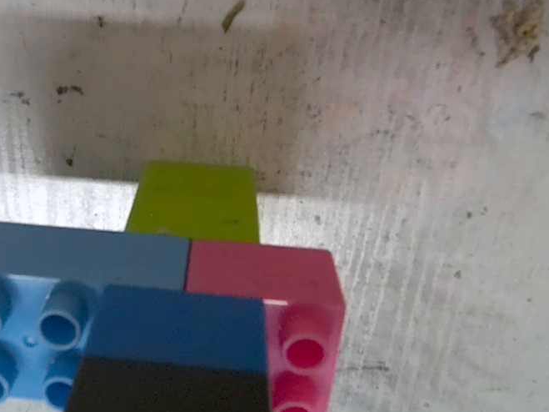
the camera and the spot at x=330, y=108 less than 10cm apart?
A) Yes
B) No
B
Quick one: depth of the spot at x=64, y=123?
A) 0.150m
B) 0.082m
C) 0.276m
A
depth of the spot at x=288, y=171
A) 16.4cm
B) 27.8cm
A
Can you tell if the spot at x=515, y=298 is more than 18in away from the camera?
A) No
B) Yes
A
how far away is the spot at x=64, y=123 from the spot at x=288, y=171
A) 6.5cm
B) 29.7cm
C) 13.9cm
A
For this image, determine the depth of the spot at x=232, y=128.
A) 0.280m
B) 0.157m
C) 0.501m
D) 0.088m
B
